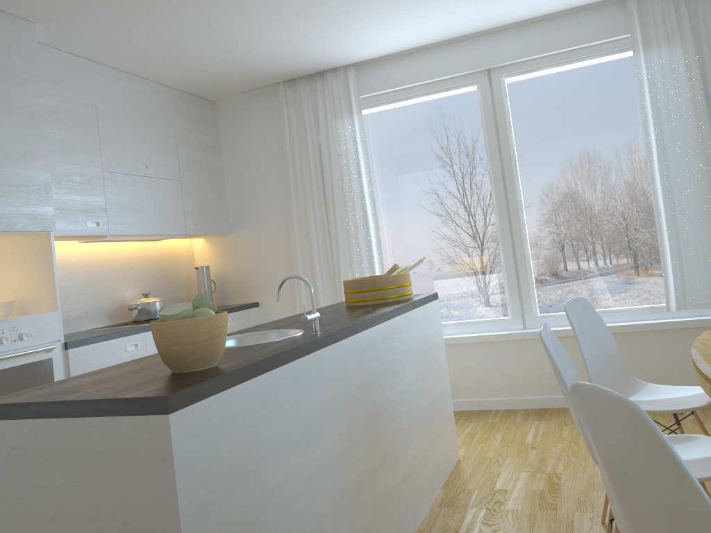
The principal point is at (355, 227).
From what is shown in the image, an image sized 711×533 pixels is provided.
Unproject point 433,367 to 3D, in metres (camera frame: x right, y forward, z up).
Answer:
(0.41, 3.25, -0.74)

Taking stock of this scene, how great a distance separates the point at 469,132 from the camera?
4.60m

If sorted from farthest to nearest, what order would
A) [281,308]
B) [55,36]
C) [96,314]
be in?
[281,308] → [96,314] → [55,36]

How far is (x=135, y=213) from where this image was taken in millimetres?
4202

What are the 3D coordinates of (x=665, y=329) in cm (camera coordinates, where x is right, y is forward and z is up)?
(203, 403, -67)

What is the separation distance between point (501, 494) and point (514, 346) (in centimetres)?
159

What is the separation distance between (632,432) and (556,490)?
2095 mm

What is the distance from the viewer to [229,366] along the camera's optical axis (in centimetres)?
162

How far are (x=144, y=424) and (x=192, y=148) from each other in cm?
384

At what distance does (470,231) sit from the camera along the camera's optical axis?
4596 millimetres

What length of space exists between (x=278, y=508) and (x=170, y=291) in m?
3.62

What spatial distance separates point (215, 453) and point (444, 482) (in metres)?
2.02

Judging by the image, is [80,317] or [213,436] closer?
[213,436]

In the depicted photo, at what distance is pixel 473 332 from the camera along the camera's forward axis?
179 inches

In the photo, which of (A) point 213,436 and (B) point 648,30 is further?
(B) point 648,30

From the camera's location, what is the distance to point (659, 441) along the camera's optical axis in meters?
0.99

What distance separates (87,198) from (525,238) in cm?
297

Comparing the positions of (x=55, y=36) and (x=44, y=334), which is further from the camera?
(x=55, y=36)

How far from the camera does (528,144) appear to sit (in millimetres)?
4448

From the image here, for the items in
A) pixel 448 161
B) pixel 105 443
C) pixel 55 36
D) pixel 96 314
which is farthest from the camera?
pixel 448 161

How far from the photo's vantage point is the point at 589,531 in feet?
8.04

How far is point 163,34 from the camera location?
3.75 m

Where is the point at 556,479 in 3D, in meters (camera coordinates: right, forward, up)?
(0.98, 3.01, -1.24)
